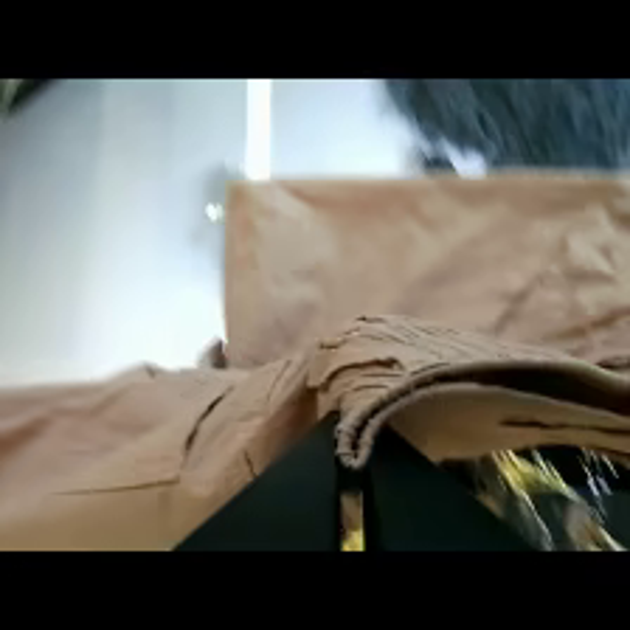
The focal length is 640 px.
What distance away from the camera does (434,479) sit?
0.403ft

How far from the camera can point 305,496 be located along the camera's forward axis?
4.58 inches

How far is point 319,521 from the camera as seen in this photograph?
0.356ft

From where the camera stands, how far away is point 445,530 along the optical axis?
0.342 feet

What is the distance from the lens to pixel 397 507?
11.4 centimetres

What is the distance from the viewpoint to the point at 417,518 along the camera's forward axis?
0.354 ft

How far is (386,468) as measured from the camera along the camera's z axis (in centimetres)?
12.9
